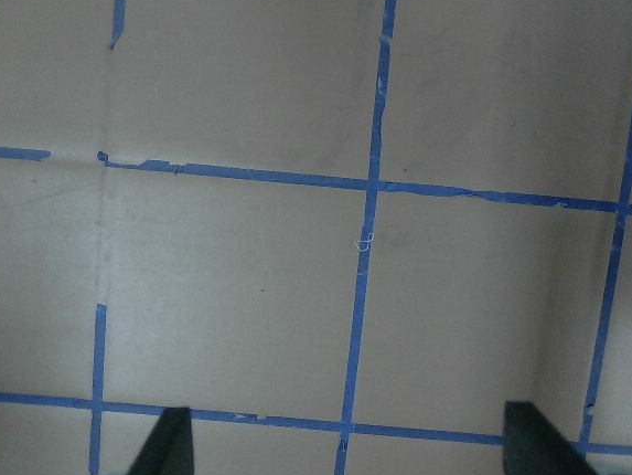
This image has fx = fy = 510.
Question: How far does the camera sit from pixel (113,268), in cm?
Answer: 48.6 centimetres

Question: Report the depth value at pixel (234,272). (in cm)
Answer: 48.9 centimetres

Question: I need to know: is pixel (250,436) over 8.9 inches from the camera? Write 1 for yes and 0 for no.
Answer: 1

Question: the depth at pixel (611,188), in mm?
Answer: 485 millimetres

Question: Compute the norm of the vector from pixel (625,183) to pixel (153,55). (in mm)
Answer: 453 millimetres

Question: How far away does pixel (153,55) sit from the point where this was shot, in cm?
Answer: 46.2 centimetres

